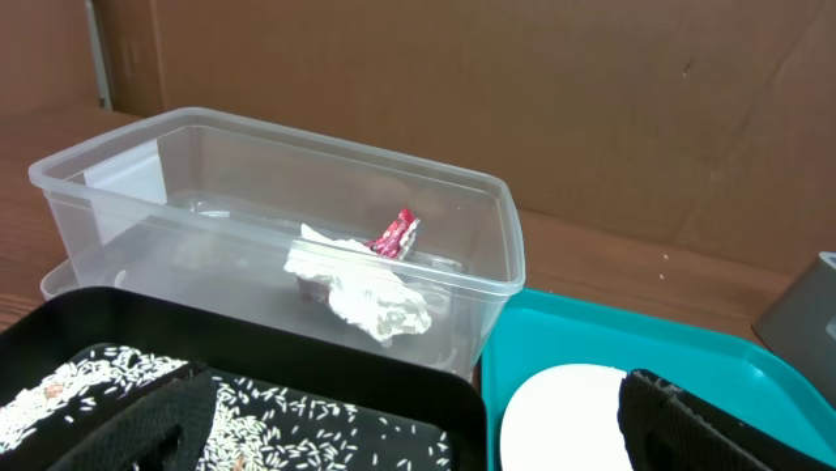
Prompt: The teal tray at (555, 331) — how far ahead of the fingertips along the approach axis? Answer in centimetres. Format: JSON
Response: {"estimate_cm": 24.3}

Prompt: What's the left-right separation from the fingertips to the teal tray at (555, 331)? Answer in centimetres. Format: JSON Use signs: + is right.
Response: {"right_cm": 12.6}

